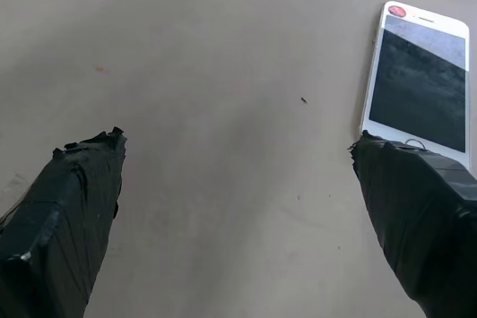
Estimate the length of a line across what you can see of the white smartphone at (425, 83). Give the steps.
Real size ≈ 5.9 cm
Opposite edges: (370, 75), (469, 91)
Apparent size = √((469 - 370)² + (91 - 75)²) = 100 px
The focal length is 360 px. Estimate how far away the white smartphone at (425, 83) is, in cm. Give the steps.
Distance = focal length × real size / apparent size = 360 × 5.9 / 100 = 21.2 cm
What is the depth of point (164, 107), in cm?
18.3
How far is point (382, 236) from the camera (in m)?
0.09
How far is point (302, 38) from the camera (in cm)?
21.4
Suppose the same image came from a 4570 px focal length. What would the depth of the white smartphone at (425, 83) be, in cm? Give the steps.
Distance = focal length × real size / apparent size = 4570 × 5.9 / 100 = 269.6 cm
